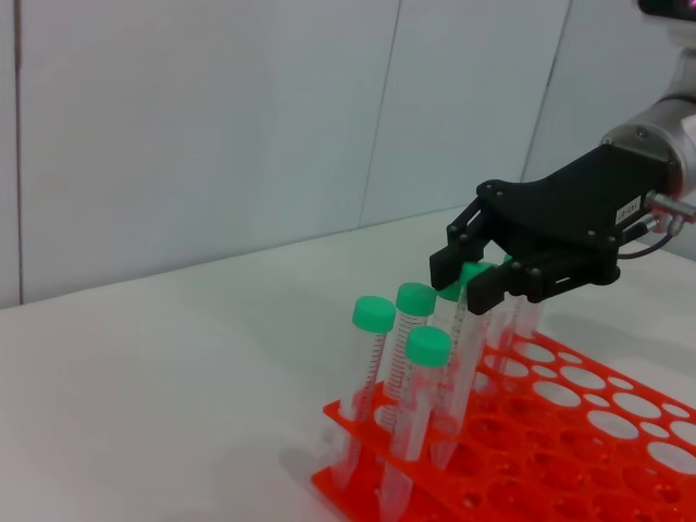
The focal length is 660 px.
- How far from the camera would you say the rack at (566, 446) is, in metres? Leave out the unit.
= 0.364
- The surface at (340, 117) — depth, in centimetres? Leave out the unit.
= 68.9
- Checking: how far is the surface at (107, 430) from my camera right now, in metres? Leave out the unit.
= 0.389
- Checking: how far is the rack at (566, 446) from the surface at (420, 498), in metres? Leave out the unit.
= 0.089
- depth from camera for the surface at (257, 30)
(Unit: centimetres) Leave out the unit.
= 57.1
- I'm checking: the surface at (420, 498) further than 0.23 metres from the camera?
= Yes
